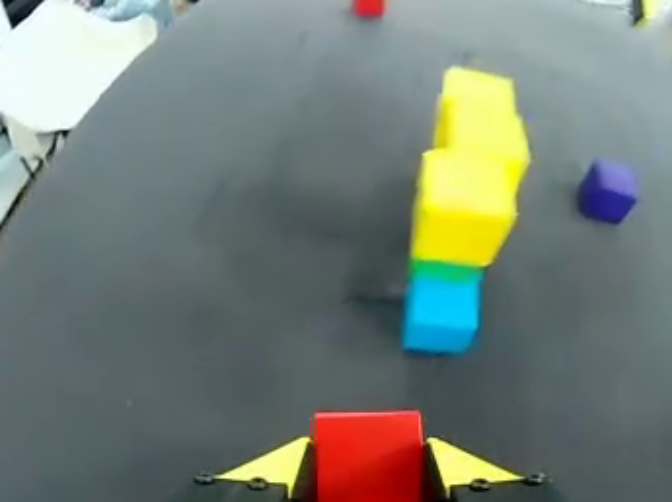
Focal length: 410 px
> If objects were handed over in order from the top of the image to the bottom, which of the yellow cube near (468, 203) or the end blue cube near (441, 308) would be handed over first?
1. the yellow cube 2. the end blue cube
1
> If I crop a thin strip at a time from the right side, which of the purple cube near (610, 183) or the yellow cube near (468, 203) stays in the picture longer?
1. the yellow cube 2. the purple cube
1
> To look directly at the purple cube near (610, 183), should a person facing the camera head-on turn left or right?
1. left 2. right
1
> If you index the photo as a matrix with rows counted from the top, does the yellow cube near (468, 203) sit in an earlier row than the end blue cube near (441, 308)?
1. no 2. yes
2
